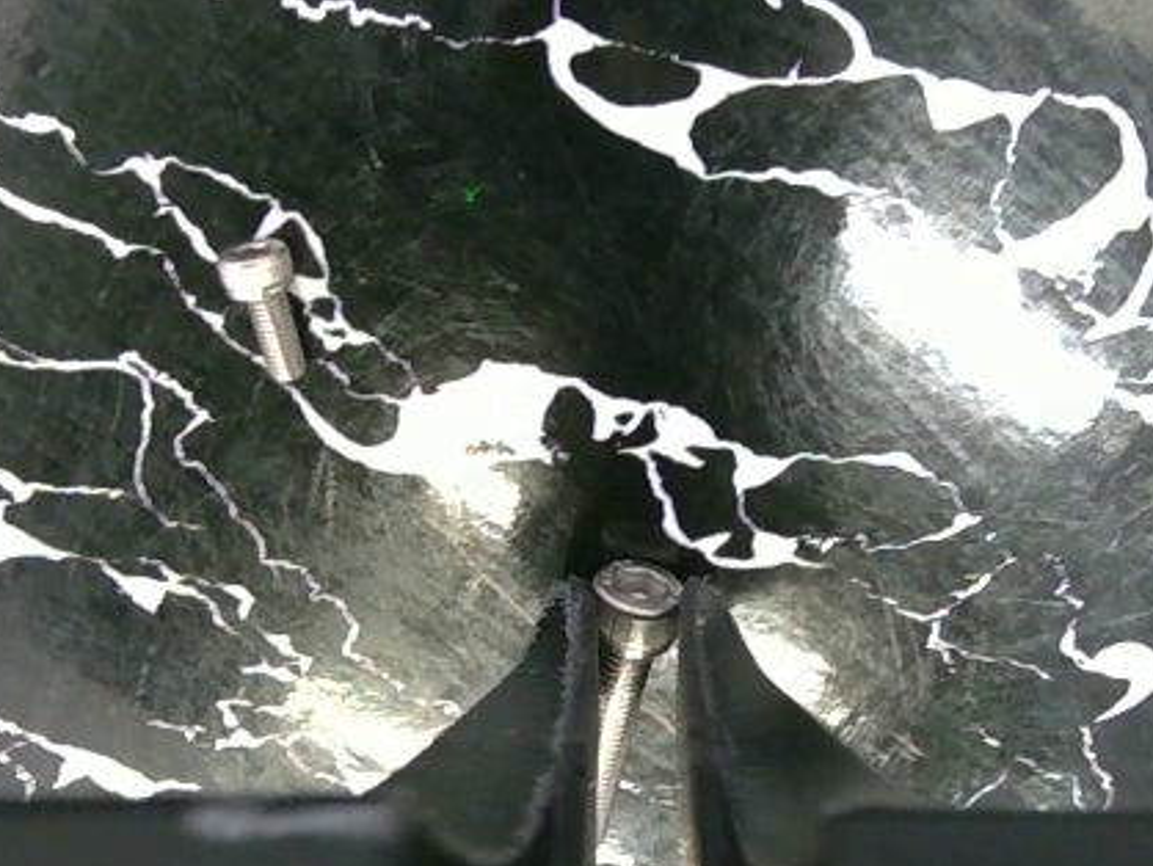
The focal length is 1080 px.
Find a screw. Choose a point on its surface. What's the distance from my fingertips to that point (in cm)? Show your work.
Where the fingertips would meet: at (640, 613), depth ≈ 14.9 cm
Screw: at (260, 266), depth ≈ 13.0 cm
Ahead = object depth - fingertip depth = 13.0 - 14.9 = -1.9 cm
Right of the fingertips ≈ -4.6 cm
Down from the fingertips ≈ -4.4 cm
Straight-line distance = √(ahead² + right² + down²) = √((-1.9)² + (-4.6)² + (-4.4)²) = 6.6 cm
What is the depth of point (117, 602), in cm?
15.5
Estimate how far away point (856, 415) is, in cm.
13.9
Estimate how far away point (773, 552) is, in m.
0.148
